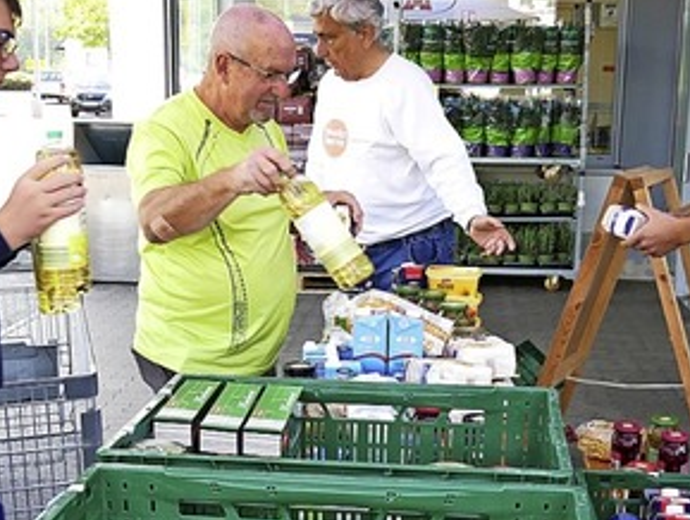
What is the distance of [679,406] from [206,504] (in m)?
4.96

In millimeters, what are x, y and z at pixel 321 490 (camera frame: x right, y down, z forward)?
(-46, 438, 2093)

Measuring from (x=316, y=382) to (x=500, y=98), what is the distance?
7.55 m

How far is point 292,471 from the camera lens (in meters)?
2.26

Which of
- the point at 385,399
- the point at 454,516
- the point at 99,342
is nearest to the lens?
the point at 454,516

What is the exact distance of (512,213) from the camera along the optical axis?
995 centimetres

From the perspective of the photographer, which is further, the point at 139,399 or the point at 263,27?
the point at 139,399

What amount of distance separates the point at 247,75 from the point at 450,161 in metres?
1.59

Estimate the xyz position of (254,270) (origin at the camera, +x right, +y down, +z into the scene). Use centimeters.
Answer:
(-27, 4, 335)

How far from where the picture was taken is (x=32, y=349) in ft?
13.5

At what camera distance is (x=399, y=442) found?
2744 mm

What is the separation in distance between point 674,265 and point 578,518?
7.59m

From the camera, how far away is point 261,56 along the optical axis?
3.29 meters

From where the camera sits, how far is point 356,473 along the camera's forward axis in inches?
90.4

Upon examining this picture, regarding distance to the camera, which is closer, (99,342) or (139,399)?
(139,399)

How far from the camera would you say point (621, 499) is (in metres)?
2.84

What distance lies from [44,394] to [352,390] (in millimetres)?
1631

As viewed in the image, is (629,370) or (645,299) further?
(645,299)

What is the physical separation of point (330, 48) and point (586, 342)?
1.78 metres

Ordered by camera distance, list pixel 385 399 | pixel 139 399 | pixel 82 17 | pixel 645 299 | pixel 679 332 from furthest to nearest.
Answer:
pixel 82 17
pixel 645 299
pixel 139 399
pixel 679 332
pixel 385 399

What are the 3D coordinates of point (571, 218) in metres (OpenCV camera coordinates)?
(2.02, -0.36, 9.92)

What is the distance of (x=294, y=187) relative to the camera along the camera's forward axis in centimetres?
307

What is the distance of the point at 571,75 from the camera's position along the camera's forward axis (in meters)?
9.72
